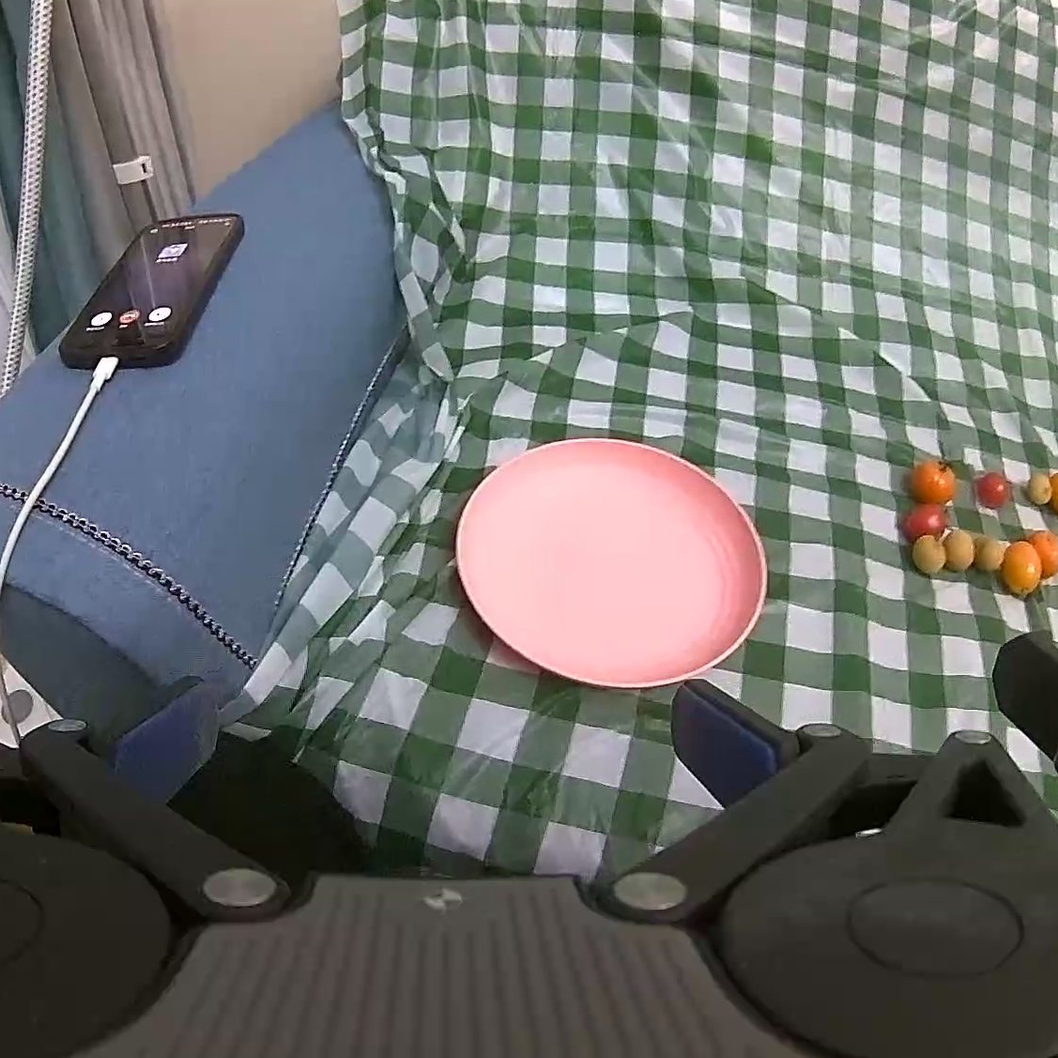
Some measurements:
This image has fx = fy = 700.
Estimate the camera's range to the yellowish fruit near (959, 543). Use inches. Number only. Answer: 16.4
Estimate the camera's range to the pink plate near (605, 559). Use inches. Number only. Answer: 17.5
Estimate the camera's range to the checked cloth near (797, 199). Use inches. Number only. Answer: 23.5
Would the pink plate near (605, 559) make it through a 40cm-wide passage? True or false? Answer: True
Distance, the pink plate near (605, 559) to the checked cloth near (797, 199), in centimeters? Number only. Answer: 46.0
